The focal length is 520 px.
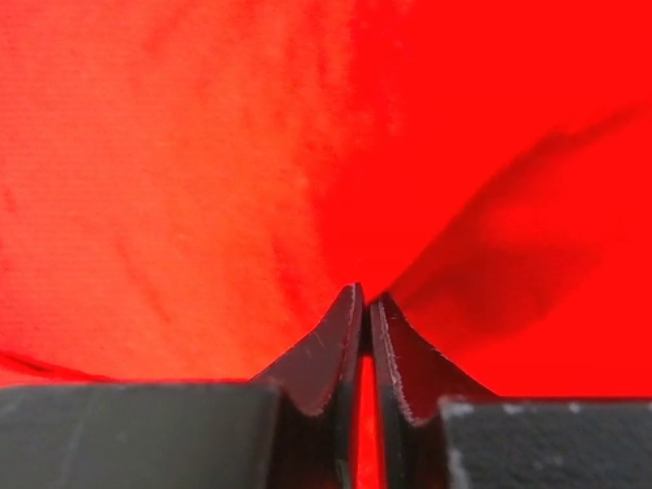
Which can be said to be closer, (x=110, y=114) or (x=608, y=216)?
(x=608, y=216)

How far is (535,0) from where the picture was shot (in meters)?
0.128

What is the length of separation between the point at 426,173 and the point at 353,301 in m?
0.053

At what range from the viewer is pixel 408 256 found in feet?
0.562

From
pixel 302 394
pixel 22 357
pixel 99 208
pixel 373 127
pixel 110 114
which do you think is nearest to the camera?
pixel 302 394

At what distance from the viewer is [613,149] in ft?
0.436

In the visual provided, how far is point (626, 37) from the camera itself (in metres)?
0.122

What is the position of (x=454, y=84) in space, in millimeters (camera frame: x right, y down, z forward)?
(37, -46, 144)

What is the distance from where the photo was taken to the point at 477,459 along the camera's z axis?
30 millimetres

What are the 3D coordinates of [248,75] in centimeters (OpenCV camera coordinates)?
(-2.6, -5.7, 17.5)

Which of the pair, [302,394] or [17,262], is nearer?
[302,394]

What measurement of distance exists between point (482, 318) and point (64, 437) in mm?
153

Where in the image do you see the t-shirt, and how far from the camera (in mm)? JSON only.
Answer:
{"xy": [139, 151], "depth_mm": 209}

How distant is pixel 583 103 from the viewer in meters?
0.132

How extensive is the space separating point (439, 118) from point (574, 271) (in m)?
0.061

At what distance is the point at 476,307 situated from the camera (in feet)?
0.554

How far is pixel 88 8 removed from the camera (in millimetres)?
195

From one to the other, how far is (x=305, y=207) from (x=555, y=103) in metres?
0.089
